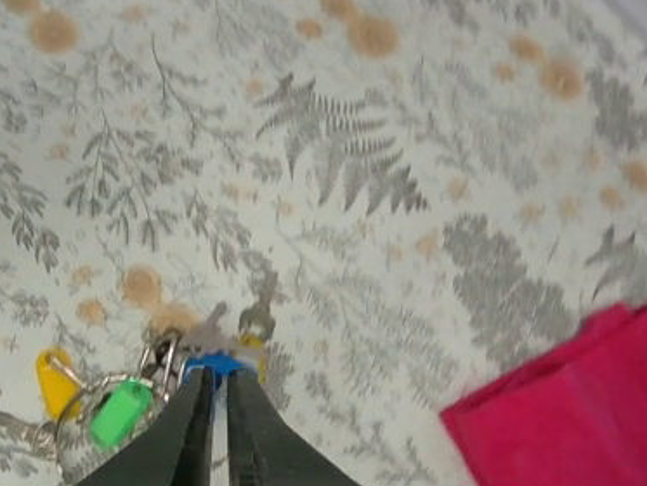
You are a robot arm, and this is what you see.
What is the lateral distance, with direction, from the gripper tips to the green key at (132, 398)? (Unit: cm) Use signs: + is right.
-5.8
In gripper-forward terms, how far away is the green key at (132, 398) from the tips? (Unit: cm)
14.3
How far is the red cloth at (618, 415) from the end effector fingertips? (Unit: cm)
41.7
